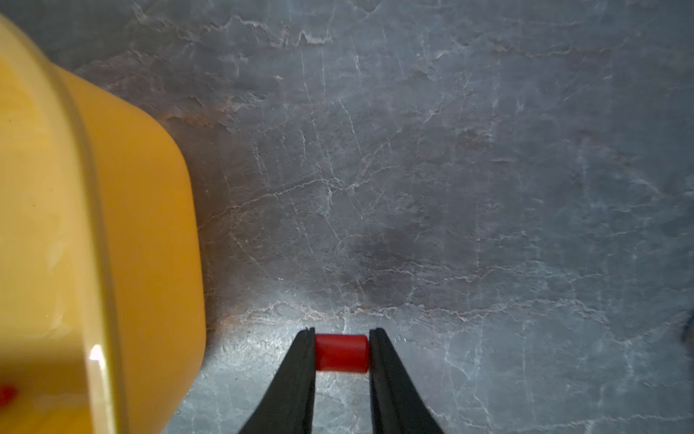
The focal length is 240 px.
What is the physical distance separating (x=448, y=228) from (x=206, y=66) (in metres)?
0.143

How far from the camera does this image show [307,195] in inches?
4.86

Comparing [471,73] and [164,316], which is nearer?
[164,316]

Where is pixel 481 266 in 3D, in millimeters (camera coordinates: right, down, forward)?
(72, 27, 124)

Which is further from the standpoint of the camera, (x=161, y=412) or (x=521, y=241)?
(x=521, y=241)

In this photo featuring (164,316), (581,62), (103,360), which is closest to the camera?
(103,360)

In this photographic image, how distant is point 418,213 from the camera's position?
0.123 metres

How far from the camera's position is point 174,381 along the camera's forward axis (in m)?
0.089

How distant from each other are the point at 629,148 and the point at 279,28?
0.599 feet

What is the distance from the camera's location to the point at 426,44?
119mm

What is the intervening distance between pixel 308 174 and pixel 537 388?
0.521 ft

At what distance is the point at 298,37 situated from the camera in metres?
0.119

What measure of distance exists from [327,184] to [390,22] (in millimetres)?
80

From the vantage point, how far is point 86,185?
62mm

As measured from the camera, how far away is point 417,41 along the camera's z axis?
0.119m

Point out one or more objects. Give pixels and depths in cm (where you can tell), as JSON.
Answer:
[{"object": "single sleeve", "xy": [341, 353], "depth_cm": 8.3}, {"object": "box wall", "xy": [143, 225]}]

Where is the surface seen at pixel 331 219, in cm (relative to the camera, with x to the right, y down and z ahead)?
(-0.5, 0.4, 12.4)

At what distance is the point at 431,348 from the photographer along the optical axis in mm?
127
